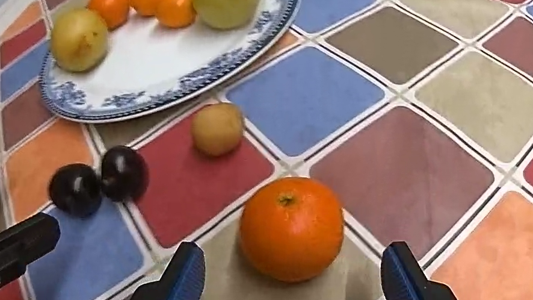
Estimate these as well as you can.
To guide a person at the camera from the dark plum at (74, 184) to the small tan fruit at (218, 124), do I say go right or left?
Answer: Right
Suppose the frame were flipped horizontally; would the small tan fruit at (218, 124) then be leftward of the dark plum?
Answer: Yes
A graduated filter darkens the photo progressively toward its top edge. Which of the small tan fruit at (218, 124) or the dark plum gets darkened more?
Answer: The small tan fruit
